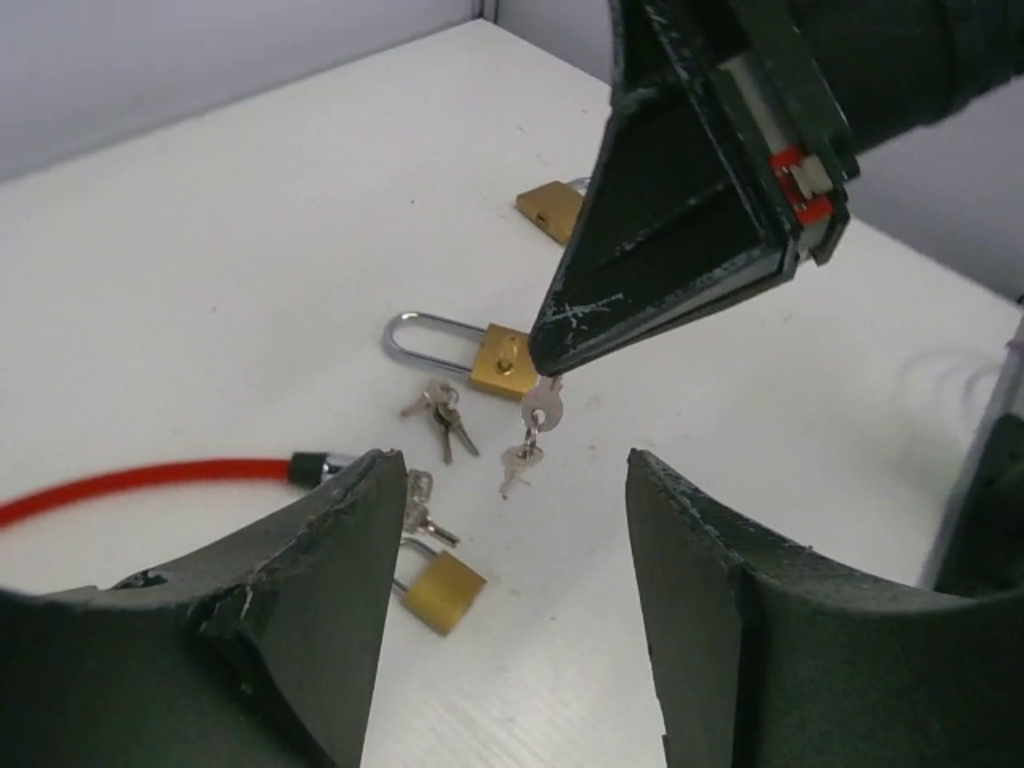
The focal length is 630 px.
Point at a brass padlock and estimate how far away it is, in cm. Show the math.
Location: (442, 592)
Edge pixels: (408, 611), (450, 554)
Apparent size = √((450 - 408)² + (611 - 554)²) = 71 px
True size ≈ 3.7 cm
Distance from the camera = focal length × true size / apparent size = 630 × 3.7 / 71 = 32.8 cm
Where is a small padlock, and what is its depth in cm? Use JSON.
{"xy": [552, 207], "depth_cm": 55.7}
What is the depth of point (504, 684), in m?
0.328
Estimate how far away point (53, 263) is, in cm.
45.6
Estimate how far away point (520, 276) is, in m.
0.518
